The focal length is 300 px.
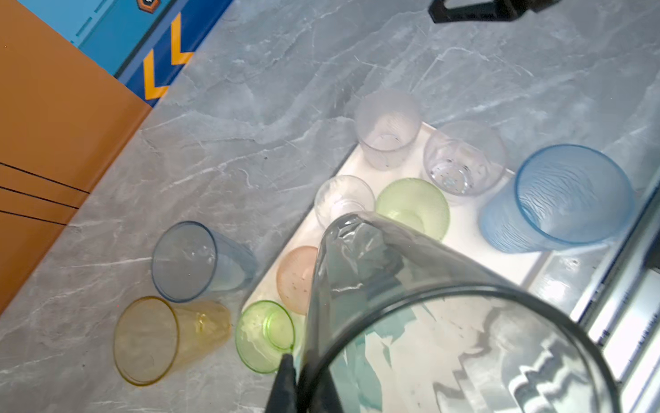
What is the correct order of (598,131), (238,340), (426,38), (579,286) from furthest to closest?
(426,38) → (598,131) → (579,286) → (238,340)

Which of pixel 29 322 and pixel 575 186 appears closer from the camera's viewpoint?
pixel 575 186

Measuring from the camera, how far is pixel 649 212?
1.281ft

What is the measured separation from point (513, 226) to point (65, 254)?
2.280 ft

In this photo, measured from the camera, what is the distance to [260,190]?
18.90 inches

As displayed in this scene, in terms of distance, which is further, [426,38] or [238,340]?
[426,38]

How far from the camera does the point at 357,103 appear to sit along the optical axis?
19.12 inches

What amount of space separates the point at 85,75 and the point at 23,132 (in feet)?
0.404

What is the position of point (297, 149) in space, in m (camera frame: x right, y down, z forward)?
(-0.055, -0.087, 0.486)

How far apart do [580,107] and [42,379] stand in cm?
89.9

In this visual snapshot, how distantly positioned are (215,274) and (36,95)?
40.7cm

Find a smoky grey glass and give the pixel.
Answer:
(443,337)

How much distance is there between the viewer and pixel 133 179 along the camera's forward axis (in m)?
0.530

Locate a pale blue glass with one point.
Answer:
(184, 262)

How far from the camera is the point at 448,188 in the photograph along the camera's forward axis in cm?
42.2

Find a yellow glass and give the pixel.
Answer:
(162, 339)

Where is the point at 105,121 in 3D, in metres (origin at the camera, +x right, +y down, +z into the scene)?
(-0.416, -0.147, 0.522)

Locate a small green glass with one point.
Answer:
(265, 337)

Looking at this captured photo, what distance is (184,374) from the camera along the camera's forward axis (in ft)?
1.421

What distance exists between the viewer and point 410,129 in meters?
0.355

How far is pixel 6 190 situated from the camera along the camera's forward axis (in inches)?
17.58
